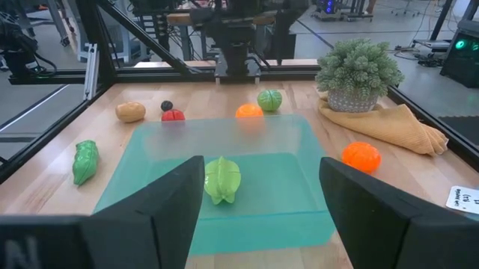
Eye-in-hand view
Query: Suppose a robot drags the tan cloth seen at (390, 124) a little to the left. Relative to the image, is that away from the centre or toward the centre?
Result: Toward the centre.
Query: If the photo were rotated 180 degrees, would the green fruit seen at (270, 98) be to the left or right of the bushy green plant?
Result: Right.
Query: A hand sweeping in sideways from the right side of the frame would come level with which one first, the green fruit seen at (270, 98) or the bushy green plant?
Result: The bushy green plant.
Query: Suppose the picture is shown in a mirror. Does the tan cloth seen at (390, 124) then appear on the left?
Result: Yes.
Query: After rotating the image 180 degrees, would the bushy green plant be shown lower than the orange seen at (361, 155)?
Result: Yes.
